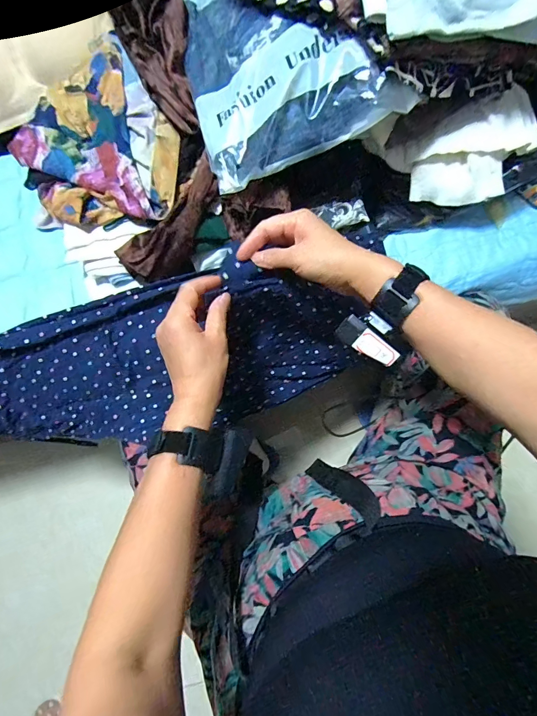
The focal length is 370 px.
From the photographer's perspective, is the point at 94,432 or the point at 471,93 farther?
the point at 94,432

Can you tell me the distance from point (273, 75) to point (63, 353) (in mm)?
439

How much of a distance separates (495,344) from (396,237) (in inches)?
12.27

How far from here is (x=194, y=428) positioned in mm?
351

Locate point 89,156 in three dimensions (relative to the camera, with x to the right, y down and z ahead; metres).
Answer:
(-0.234, -0.263, 0.498)

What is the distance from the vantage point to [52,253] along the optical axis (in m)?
0.576

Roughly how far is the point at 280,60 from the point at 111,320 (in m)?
0.376

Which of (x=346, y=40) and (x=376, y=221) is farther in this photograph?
(x=376, y=221)

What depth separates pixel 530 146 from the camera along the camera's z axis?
0.485 m

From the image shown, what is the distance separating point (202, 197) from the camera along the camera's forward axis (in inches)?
18.95

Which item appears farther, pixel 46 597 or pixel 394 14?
pixel 46 597

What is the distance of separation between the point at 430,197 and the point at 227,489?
480 mm

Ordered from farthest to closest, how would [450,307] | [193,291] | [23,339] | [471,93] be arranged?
[23,339] > [471,93] > [193,291] > [450,307]

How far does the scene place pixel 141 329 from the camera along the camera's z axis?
53.6 cm

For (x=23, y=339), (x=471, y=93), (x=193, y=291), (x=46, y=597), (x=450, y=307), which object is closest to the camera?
(x=450, y=307)

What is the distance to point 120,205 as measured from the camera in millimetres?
502

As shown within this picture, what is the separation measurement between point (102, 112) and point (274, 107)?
0.241m

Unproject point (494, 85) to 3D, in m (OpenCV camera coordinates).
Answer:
(0.265, -0.317, 0.435)

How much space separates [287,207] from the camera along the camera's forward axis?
48.7 cm

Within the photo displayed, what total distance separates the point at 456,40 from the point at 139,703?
23.92 inches

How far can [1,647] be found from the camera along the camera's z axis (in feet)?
2.931

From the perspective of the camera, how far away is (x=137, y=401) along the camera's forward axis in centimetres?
52.3

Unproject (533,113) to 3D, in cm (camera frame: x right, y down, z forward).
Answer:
(35.1, -32.2, 48.9)
